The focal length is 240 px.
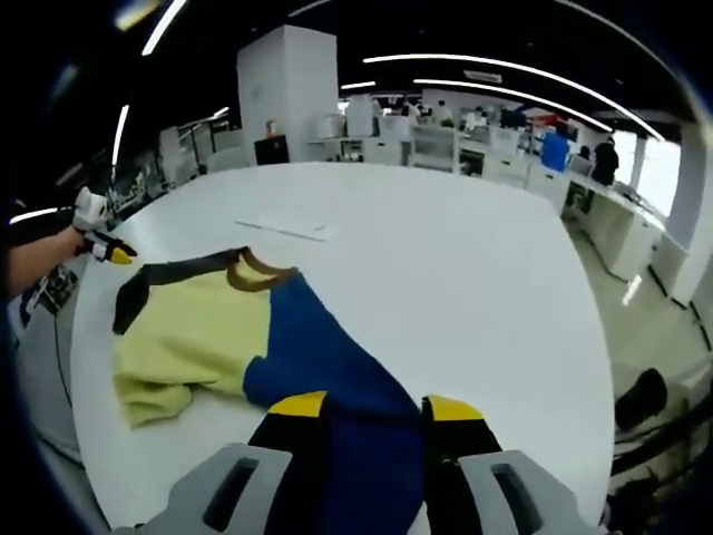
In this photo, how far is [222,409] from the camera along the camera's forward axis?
0.164 metres

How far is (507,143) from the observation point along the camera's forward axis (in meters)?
1.448

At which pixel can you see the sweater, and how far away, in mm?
(301, 344), 216 mm

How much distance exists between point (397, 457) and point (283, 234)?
39.3 centimetres

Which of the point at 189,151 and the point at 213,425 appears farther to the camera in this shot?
the point at 189,151

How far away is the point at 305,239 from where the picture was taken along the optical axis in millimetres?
390

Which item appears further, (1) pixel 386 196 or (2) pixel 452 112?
(2) pixel 452 112

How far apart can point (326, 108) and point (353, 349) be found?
3.446 meters

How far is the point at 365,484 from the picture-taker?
11.2 centimetres

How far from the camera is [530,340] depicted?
0.206m

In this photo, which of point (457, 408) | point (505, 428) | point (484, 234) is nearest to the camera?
point (457, 408)

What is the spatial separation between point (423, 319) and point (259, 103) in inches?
136.86

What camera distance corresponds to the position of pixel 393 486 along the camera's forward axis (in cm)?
10.9

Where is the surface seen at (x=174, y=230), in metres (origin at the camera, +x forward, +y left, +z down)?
(0.522, 0.587, -0.167)

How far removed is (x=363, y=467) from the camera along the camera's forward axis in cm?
12.3

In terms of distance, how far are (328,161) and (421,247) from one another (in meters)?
2.958

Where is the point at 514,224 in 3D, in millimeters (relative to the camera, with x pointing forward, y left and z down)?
(418, -306, -127)

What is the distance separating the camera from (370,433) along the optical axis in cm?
14.4
